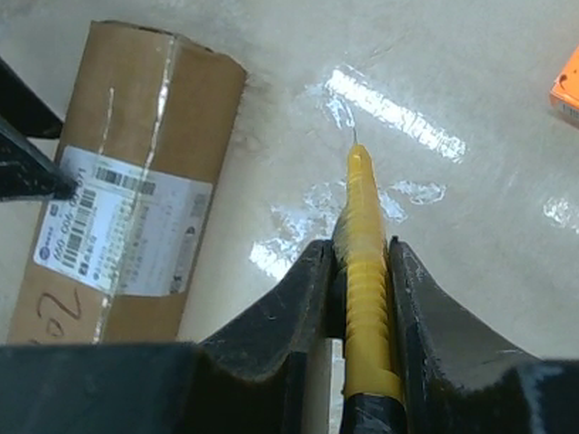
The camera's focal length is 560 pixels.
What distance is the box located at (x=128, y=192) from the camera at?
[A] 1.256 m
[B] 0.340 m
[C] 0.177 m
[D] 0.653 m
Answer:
B
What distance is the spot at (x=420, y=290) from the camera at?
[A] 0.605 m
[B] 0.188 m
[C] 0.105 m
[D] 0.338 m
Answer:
C
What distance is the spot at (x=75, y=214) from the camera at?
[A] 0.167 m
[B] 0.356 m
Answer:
B
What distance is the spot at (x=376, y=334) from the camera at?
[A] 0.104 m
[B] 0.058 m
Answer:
A
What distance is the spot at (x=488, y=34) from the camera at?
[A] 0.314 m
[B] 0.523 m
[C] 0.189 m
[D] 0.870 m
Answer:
A
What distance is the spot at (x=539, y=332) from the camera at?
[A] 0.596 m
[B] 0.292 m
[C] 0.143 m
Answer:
B
